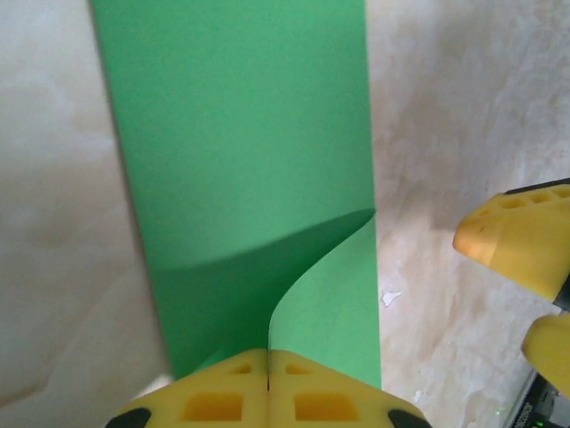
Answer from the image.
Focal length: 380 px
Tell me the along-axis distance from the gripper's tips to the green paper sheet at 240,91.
0.040 m
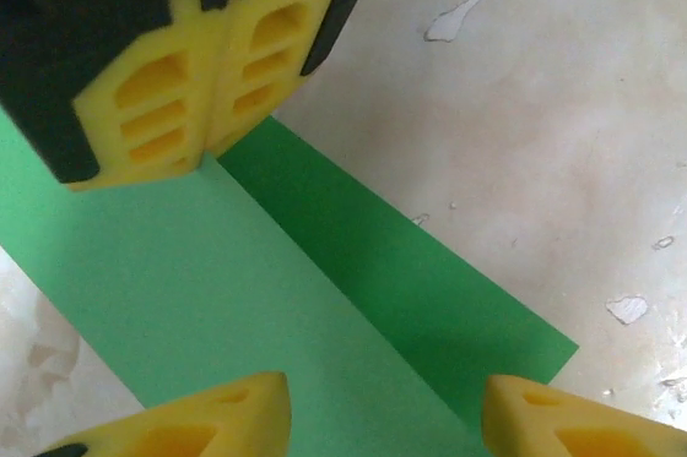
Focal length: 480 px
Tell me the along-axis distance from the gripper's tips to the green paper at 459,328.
0.025 m
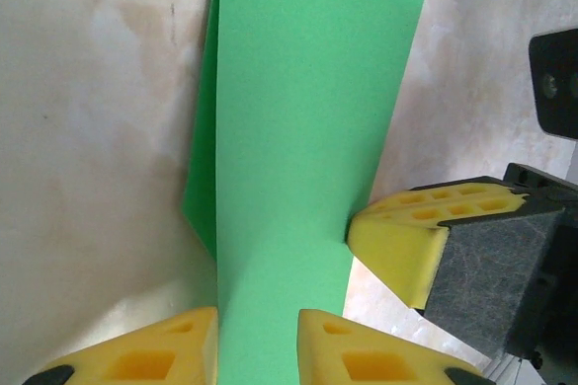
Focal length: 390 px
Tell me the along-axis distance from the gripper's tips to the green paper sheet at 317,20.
0.063 m
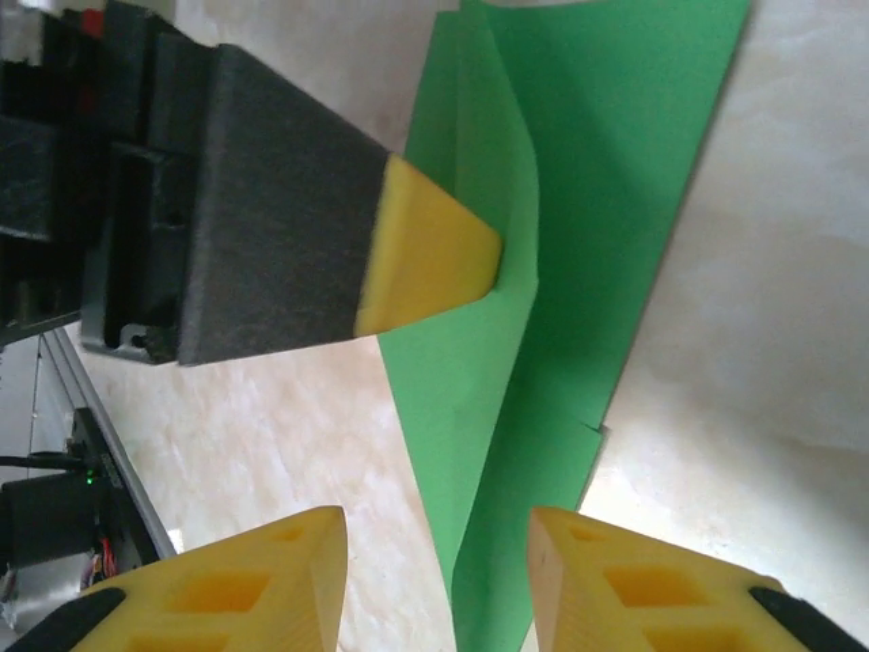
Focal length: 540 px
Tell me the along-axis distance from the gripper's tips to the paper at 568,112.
0.079 m
